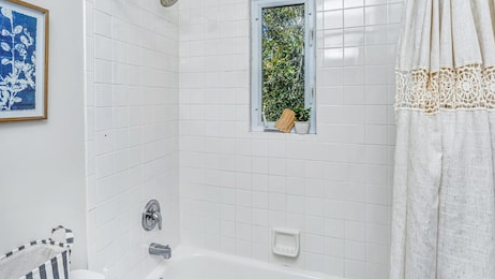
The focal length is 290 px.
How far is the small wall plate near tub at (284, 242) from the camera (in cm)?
182.7
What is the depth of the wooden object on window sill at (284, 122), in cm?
185.2
